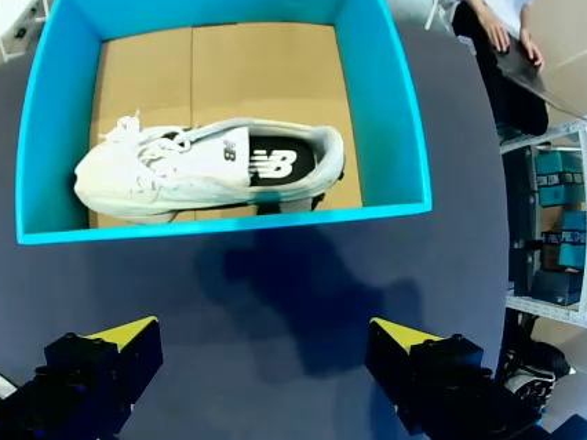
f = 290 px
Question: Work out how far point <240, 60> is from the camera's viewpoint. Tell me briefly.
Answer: Depth: 34.4cm.

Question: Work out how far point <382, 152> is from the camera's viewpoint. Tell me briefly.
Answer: Depth: 30.5cm.

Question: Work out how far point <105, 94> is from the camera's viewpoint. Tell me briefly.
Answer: Depth: 30.7cm.

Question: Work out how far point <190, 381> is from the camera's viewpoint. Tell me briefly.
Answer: Depth: 32.6cm.

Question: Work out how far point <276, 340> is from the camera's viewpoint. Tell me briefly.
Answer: Depth: 34.9cm.

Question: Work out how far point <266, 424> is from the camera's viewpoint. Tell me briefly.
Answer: Depth: 34.3cm.

